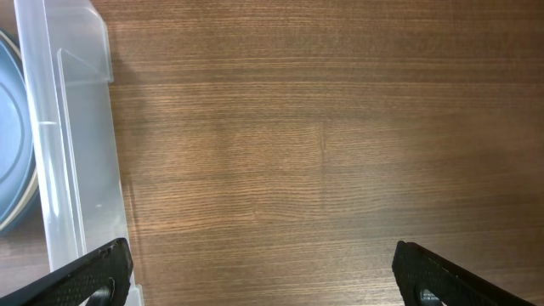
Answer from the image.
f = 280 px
How far forward is the container @ (x=61, y=25), measured from the fingertips along where the gripper points in m?
0.109 m
The gripper must shift which way to line up with the container @ (x=61, y=25), left or right?
left
Report the container @ (x=61, y=25)'s offset above or below the gripper's aim line in the gripper frame. In m, please.
up 0.072 m
